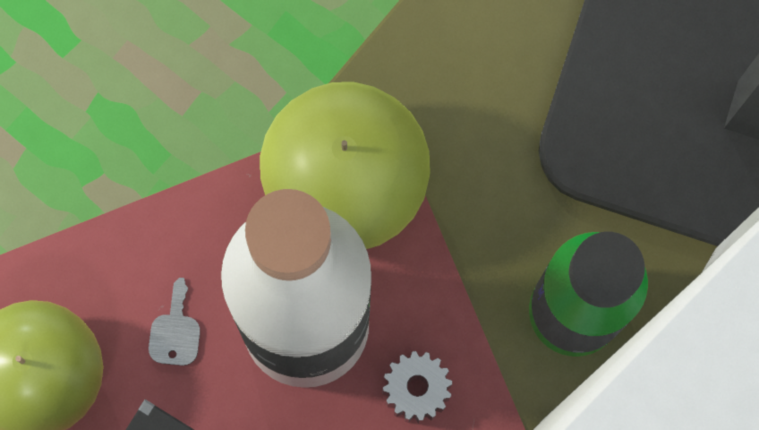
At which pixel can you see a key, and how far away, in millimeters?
(174, 332), 865 millimeters

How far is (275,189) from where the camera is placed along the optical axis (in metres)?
0.83

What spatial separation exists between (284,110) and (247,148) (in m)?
0.70

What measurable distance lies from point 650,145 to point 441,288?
12.1 cm

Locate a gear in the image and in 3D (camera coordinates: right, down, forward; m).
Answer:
(427,376), at (0.022, 0.075, 0.847)

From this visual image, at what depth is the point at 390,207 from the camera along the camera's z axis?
820 mm

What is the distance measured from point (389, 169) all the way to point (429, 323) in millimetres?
92

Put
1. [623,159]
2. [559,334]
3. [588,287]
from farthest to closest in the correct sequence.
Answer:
1. [623,159]
2. [559,334]
3. [588,287]

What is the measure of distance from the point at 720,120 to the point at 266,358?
257mm

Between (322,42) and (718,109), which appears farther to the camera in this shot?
(322,42)

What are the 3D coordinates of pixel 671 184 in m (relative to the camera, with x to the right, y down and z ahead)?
(0.140, -0.015, 0.876)

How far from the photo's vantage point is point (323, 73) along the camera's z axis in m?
1.55

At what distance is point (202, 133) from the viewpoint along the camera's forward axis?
60.43 inches

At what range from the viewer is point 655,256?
2.884 feet

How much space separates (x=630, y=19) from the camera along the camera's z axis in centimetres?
89.2

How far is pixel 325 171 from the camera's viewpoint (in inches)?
31.95

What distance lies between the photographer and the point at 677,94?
34.85 inches

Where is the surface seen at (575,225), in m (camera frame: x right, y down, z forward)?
(0.095, 0.005, 0.882)

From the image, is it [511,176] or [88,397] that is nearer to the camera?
[88,397]
